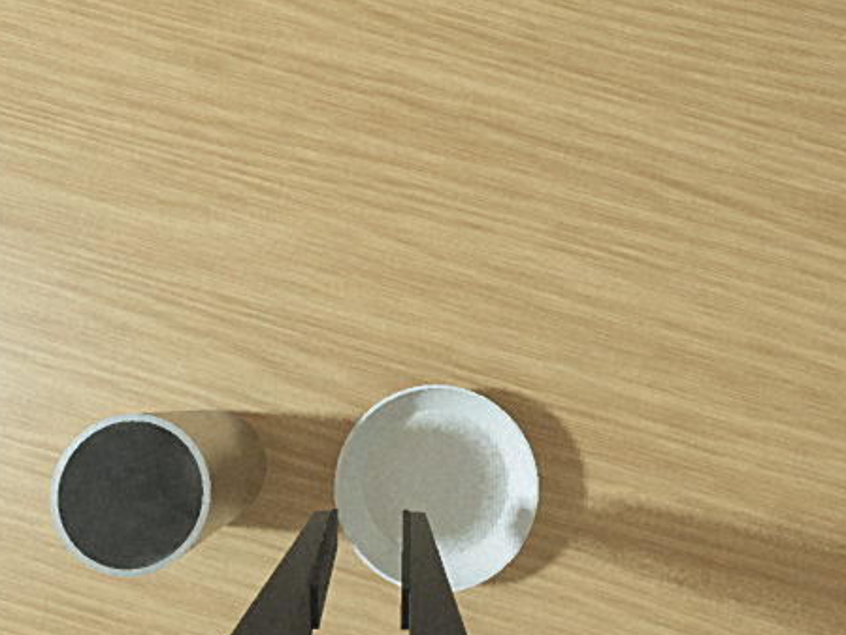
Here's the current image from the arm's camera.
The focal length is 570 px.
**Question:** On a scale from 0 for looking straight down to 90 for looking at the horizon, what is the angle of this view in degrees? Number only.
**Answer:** 8

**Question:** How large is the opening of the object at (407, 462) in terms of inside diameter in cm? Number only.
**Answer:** 7.1

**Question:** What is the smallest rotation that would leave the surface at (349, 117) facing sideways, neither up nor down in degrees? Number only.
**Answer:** 90

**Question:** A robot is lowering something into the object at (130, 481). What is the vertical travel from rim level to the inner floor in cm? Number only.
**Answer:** 6.0

